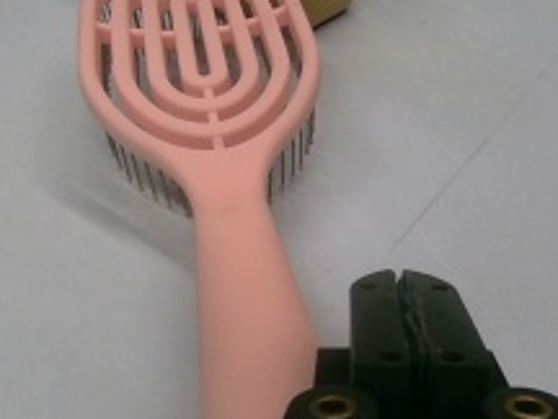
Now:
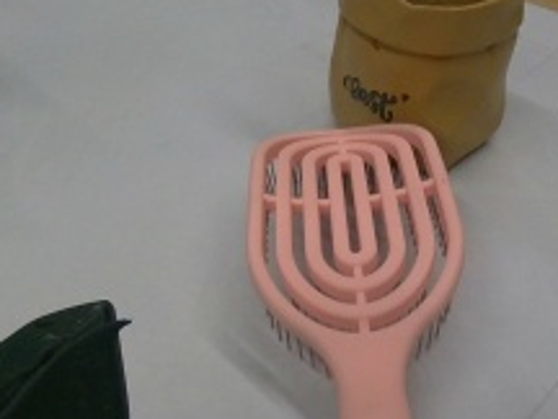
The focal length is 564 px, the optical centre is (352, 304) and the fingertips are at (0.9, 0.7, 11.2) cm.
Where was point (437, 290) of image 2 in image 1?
[294, 104]
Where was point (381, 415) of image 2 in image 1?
[238, 217]
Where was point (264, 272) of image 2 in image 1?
[103, 97]
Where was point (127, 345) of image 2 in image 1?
out of view
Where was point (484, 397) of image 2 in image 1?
[354, 223]
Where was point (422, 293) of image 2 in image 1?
[278, 110]
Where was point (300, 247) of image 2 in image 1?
[143, 73]
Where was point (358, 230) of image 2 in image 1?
[207, 56]
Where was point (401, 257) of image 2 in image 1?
[254, 78]
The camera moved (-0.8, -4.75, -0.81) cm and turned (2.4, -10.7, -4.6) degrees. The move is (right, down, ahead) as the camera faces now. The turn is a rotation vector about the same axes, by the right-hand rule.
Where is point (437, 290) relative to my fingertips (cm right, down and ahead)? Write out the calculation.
Same point in image 1: (294, 104)
Lens distortion: small
Without the rotation = (294, 104) rotated by (-2.4, 10.7, 4.6) degrees = (415, 130)
Parallax in y = 130 − 290 = -160 px
Pixels from centre = 130 − 304 = -174 px
Depth = (focal length × move down − pixels from centre × move ahead) ÷ parallax = (564 × (-4.75) − (-174) × (-0.81)) ÷ (-160) = (-2679 − 140.94) ÷ (-160) = -2819.94 ÷ (-160) = 17.6 cm
Right of the camera = (x − centre x) × depth ÷ focal length = (437 − 352) × 17.6 ÷ 564 = 2.7 cm
Down from the camera = (y − centre y) × depth ÷ focal length = (290 − 304) × 17.6 ÷ 564 = -0.4 cm
From the fingertips = (right, down, depth) − fingertips = (2.7, -0.4, 17.6) − (0.9, 0.7, 11.2) = (1.8, -1.1, 6.4) cm
Between the fingers? no
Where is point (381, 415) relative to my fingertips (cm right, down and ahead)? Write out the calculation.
Same point in image 1: (238, 217)
Lens distortion: small
Without the rotation = (238, 217) rotated by (-2.4, 10.7, 4.6) degrees = (351, 238)
Parallax in y = 238 − 415 = -177 px
Pixels from centre = 238 − 304 = -66 px
Depth = (focal length × move down − pixels from centre × move ahead) ÷ parallax = (564 × (-4.75) − (-66) × (-0.81)) ÷ (-177) = (-2679 − 53.46) ÷ (-177) = -2732.46 ÷ (-177) = 15.4 cm
Right of the camera = (x − centre x) × depth ÷ focal length = (381 − 352) × 15.4 ÷ 564 = 0.8 cm
Down from the camera = (y − centre y) × depth ÷ focal length = (415 − 304) × 15.4 ÷ 564 = 3.0 cm
From the fingertips = (right, down, depth) − fingertips = (0.8, 3.0, 15.4) − (0.9, 0.7, 11.2) = (-0.1, 2.3, 4.2) cm
Between the fingers? no
